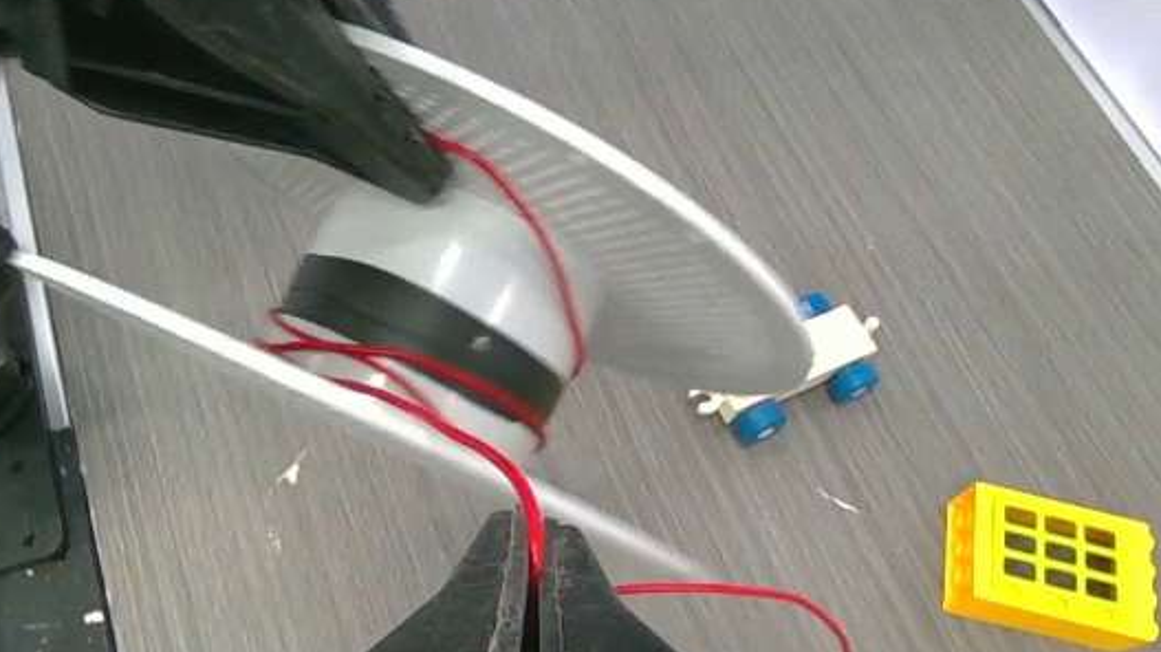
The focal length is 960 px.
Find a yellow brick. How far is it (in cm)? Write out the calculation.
Position in the image: (1049, 562)
Edges: (949, 543), (1153, 591)
Apparent size = sqrt((1153 - 949)**2 + (591 - 543)**2) = 210 px
Real size ~ 10.2 cm
Depth = focal length * real size / apparent size = 960 * 10.2 / 210 = 46.6 cm
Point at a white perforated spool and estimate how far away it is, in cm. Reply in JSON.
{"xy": [699, 327], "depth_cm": 23.9}
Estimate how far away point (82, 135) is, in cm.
56.6
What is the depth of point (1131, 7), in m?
0.662
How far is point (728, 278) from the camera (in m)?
0.208
